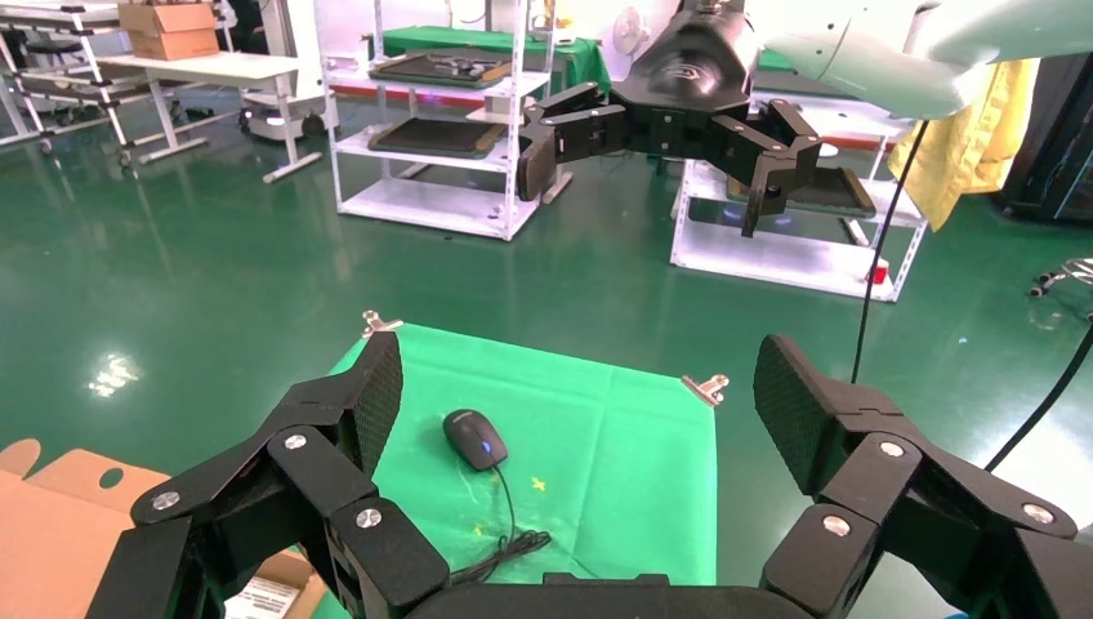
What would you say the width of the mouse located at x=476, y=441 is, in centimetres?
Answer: about 5.6 centimetres
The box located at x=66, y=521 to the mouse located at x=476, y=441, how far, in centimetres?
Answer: about 46.4 centimetres
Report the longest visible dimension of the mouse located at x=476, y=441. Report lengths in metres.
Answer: about 0.095 metres
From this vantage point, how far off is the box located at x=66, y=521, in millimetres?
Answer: about 622 millimetres
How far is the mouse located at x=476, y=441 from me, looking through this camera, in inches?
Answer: about 28.8 inches
